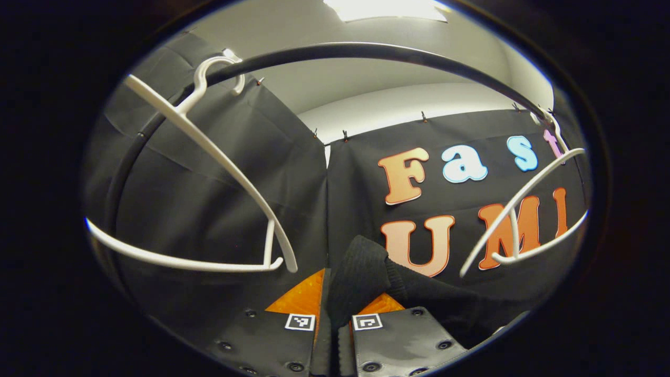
Q: Camera-wise, pixel (331, 287) or pixel (358, 92), which is closer?
A: pixel (331, 287)
Q: Which one is closer to the lens, the black knit garment @ (367, 264) or pixel (337, 210), in this image?
A: black knit garment @ (367, 264)
Q: Depth reading at pixel (359, 229) in millimetres? Leave out the unit.
A: 792
Q: How far away does pixel (329, 286) sit from the point where this was shot in millimetres? Leave out the unit.
A: 96
Q: Work out how far pixel (331, 287) is from the black knit garment @ (367, 264). (in millimetres) Leave out the unit.
A: 31
Q: Distance of pixel (400, 112) from camera < 500 mm?
A: No.
